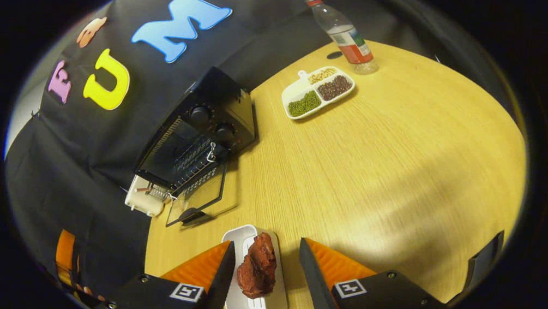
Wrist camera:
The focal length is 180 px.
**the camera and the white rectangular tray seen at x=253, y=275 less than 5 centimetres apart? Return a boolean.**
false

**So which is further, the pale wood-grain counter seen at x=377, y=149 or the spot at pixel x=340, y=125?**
That would be the spot at pixel x=340, y=125.

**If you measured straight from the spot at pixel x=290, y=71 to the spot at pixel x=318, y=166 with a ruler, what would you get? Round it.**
It's about 42 centimetres.

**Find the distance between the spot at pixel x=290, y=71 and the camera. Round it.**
About 51 centimetres from the camera.

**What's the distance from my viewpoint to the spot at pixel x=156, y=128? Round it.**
33 centimetres or so.

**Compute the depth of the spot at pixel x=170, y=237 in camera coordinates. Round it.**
43 centimetres, roughly.

